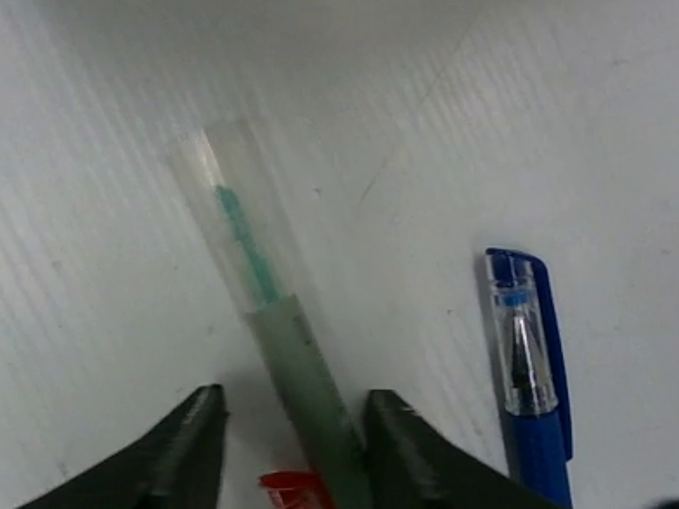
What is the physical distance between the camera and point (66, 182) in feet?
0.46

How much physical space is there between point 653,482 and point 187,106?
0.13 m

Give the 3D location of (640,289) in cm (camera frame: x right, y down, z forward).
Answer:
(6.4, 0.8, 14.9)

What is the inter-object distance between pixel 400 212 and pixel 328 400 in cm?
4.3

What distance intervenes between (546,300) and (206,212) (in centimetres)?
7.3

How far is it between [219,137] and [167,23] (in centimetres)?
2.5

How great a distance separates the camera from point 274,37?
141 mm

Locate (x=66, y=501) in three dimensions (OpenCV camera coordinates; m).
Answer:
(-0.034, 0.030, 0.079)

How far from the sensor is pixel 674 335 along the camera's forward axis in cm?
15.0

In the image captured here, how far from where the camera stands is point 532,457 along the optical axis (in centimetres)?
14.4

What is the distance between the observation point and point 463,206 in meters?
0.15

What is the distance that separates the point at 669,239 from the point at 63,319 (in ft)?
0.43

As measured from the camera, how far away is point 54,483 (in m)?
0.15

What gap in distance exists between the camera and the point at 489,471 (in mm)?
94

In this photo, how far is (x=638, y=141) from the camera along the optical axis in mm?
147

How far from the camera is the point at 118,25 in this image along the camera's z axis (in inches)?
5.47

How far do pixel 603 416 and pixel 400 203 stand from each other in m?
0.07

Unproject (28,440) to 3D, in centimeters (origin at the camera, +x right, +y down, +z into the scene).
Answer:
(-6.9, 4.2, 14.5)
